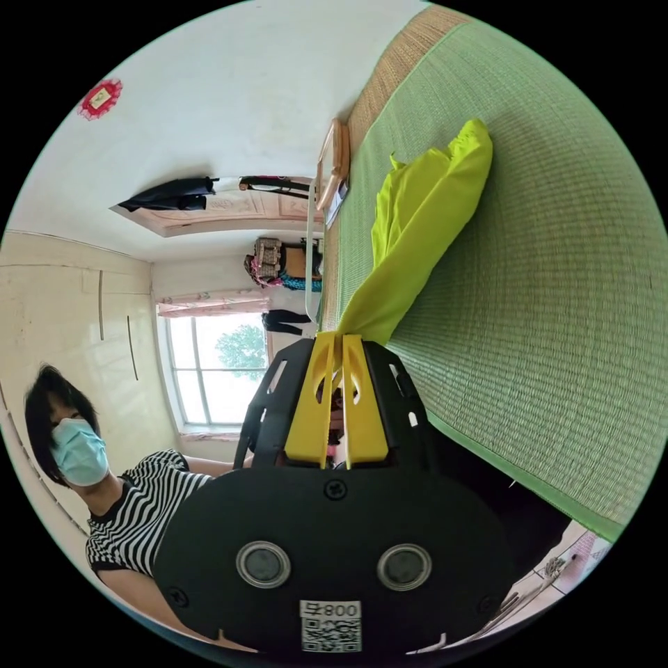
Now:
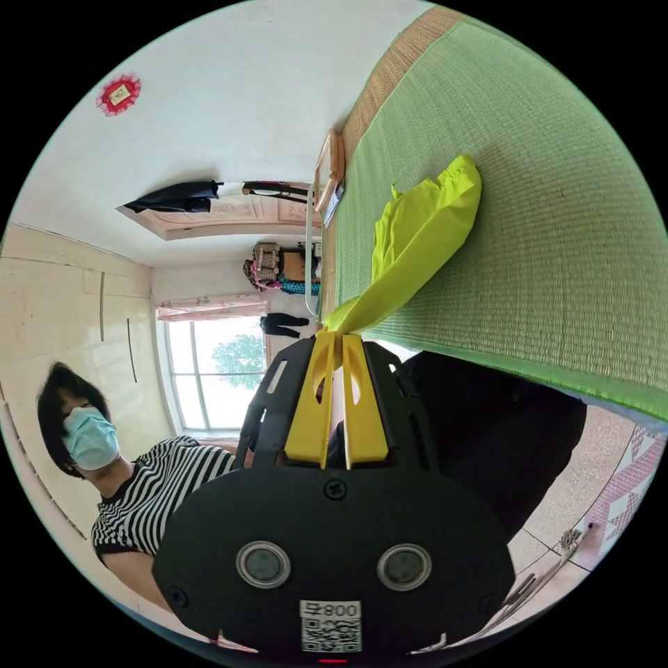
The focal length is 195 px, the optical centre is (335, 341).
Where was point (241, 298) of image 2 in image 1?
[242, 294]
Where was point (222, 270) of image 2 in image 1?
[223, 265]
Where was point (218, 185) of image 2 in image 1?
[213, 181]
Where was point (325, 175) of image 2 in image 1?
[328, 170]
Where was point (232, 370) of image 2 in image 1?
[235, 361]
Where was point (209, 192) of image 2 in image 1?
[203, 189]
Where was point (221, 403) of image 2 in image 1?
[223, 398]
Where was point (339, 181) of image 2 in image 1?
[343, 178]
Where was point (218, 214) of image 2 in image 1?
[217, 210]
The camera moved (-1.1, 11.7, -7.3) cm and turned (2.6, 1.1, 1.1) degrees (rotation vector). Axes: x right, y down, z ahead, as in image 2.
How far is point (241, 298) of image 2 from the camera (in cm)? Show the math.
Same point in image 1: (242, 294)
Lens distortion: too large to triangulate
Estimated depth ≈ 315.7 cm
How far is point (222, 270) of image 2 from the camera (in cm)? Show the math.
Same point in image 1: (223, 265)
Lens distortion: too large to triangulate
Estimated depth ≈ 304.5 cm
